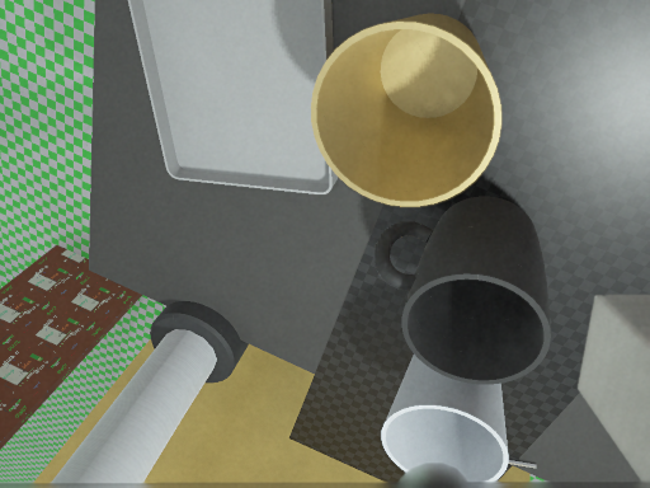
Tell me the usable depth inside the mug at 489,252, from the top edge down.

Roughly 10 centimeters.

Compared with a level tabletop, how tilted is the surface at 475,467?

Roughly 83 degrees.

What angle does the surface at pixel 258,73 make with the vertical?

Roughly 90 degrees.

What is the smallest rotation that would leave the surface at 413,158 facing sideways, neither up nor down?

Roughly 9 degrees.

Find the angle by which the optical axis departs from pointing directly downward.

Roughly 38 degrees.

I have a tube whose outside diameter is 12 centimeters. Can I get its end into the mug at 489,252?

No.

